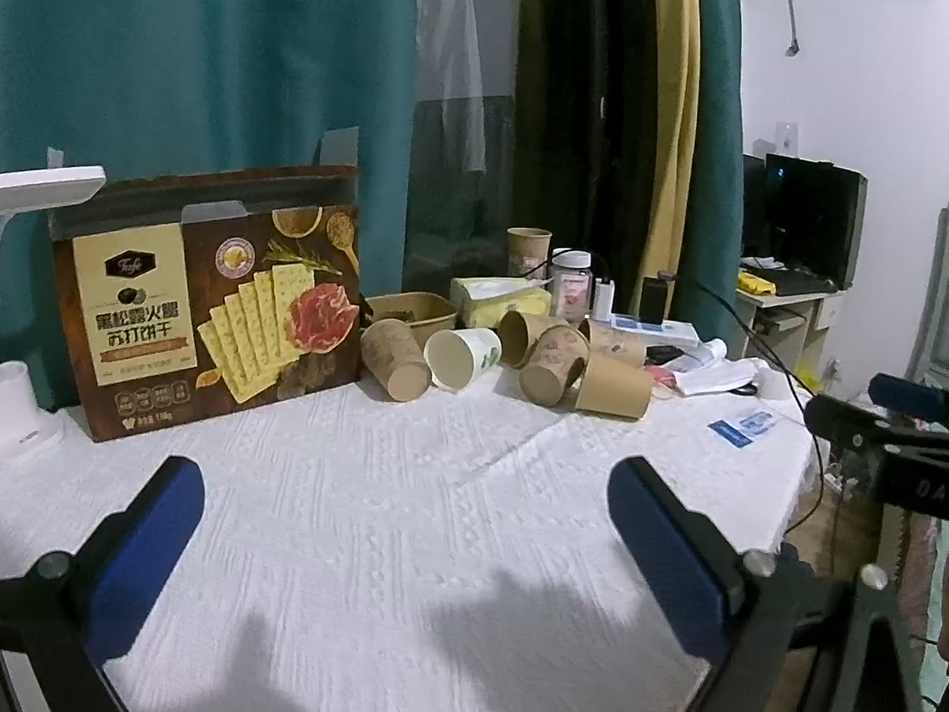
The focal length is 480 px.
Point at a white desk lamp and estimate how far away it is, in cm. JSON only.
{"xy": [11, 428], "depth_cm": 38.9}
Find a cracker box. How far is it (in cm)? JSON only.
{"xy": [207, 297], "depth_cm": 46.8}
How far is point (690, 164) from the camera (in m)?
1.026
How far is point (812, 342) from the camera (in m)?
1.408
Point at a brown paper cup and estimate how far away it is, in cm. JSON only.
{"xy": [390, 349], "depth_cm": 56.7}
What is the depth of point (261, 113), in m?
0.578
